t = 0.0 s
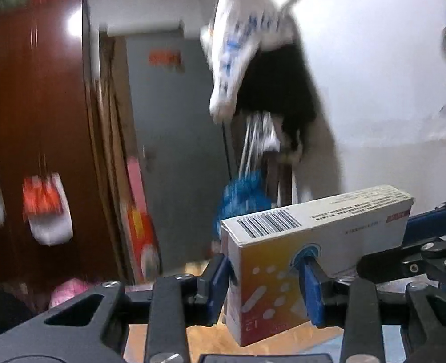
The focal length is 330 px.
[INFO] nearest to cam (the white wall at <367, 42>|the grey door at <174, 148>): The white wall
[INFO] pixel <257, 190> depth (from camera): 1.80m
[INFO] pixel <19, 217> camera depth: 2.11m
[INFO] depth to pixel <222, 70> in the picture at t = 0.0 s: 1.23m
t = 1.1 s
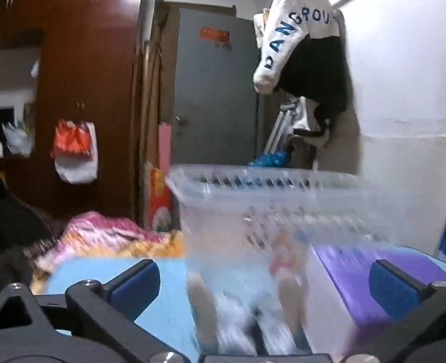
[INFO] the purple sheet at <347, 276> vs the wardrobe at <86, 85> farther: The wardrobe
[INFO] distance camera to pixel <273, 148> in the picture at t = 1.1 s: 2.12m
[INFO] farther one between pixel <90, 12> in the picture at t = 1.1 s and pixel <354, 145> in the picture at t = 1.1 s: Pixel <90, 12> in the picture at t = 1.1 s
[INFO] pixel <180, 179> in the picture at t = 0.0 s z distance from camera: 2.71m
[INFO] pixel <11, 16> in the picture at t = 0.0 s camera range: 1.94m
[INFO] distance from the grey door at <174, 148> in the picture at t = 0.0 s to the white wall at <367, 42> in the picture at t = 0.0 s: 1.92m
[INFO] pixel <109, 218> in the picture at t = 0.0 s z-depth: 2.36m
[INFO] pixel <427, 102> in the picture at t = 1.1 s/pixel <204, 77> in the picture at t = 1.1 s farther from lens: Pixel <204, 77> in the picture at t = 1.1 s
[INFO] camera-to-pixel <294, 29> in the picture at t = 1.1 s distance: 1.30m
